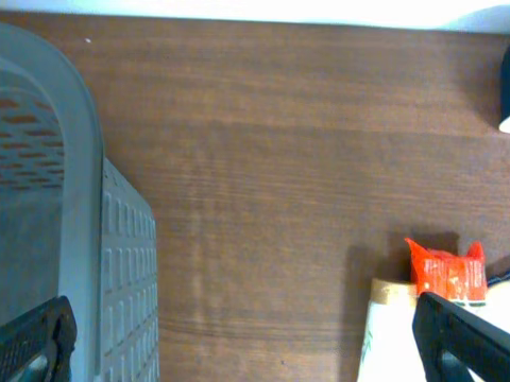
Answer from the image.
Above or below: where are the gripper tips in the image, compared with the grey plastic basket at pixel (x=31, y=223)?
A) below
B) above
A)
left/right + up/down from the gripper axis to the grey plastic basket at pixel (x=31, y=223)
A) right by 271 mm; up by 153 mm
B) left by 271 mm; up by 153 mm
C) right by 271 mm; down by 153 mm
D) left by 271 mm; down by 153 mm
D)
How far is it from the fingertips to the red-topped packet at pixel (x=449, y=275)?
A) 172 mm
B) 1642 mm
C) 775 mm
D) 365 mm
D)
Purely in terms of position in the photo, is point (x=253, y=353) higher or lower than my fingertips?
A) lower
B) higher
A)
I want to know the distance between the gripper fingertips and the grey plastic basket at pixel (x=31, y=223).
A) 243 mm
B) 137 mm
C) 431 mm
C)
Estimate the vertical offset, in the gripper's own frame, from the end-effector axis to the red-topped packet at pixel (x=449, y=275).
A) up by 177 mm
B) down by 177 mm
B)
